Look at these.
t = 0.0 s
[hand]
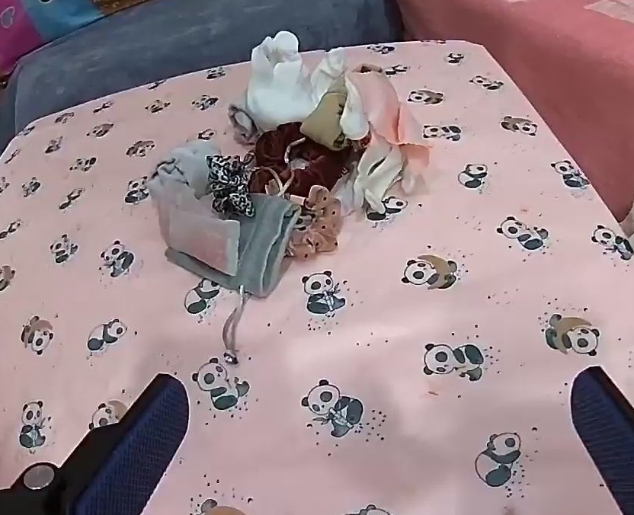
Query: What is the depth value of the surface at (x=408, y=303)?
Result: 28.8 centimeters
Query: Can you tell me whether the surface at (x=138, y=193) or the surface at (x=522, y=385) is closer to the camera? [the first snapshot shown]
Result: the surface at (x=522, y=385)
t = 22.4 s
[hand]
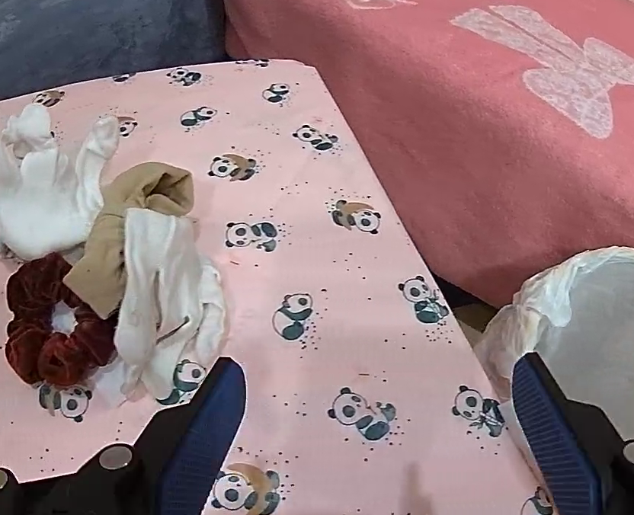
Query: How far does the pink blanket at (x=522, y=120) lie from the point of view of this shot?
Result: 38.0 centimeters
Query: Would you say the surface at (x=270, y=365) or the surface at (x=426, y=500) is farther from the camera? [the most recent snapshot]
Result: the surface at (x=270, y=365)
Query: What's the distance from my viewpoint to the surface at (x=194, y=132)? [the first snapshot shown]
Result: 46.2 centimeters
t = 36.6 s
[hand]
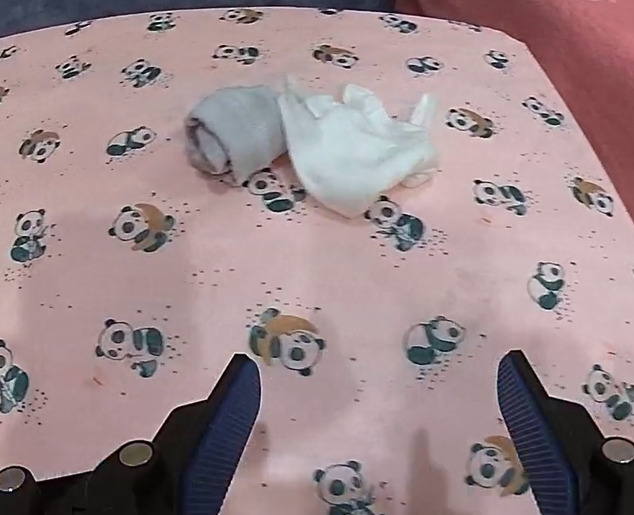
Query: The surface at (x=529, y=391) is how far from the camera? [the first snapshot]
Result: 23.4 centimeters
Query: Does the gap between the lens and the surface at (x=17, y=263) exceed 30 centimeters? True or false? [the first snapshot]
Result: true
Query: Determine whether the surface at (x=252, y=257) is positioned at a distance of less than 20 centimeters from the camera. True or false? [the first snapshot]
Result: false
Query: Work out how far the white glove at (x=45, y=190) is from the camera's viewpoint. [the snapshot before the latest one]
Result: 24.6 centimeters
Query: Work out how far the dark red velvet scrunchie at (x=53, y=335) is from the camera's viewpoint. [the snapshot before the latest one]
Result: 23.1 centimeters
